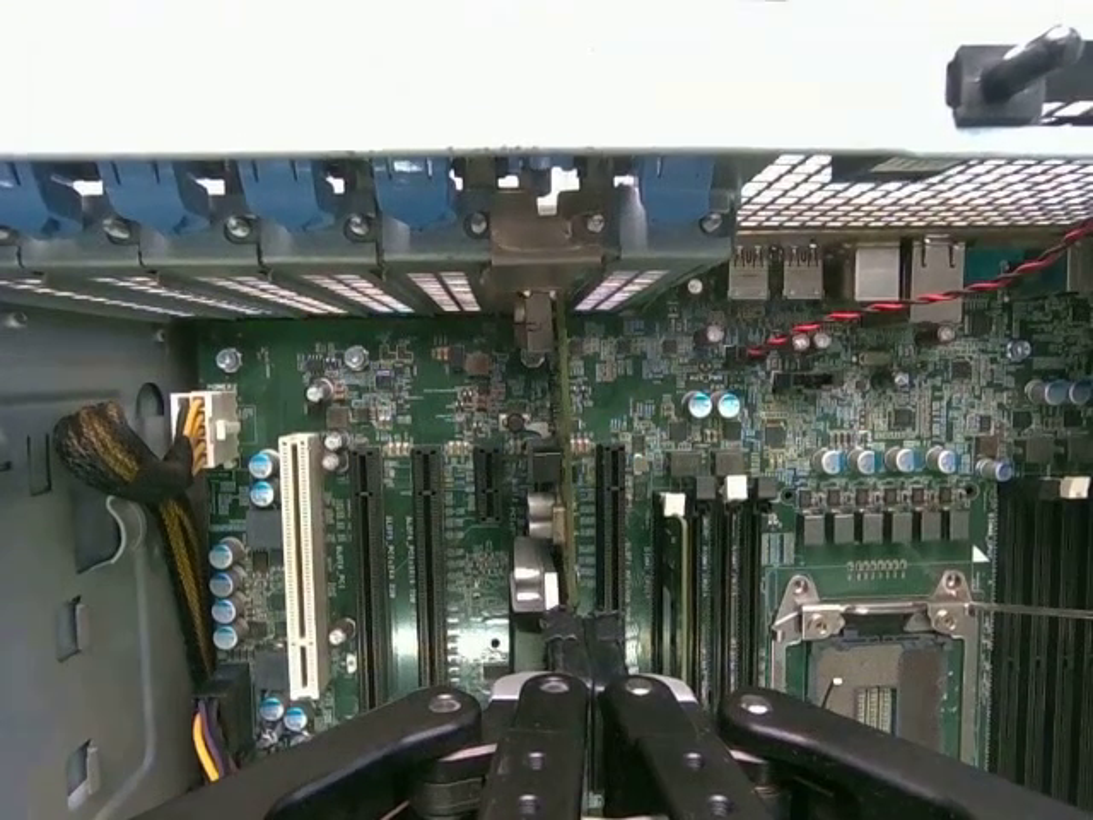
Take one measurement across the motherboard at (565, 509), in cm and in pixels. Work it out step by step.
Real span: about 27.5 cm
Edge pixels: (209, 503), (998, 518)
Span in pixels = sqrt((998 - 209)^2 + (518 - 503)^2) = 789 px
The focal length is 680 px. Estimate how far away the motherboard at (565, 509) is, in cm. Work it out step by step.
Distance = focal length * real span / span in pixels = 680 * 27.5 / 789 = 23.7 cm
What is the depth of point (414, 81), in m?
0.074
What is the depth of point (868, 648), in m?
0.236
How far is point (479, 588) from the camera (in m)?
0.231
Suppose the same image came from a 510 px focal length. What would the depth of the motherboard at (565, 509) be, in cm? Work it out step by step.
Distance = focal length * real span / span in pixels = 510 * 27.5 / 789 = 17.8 cm
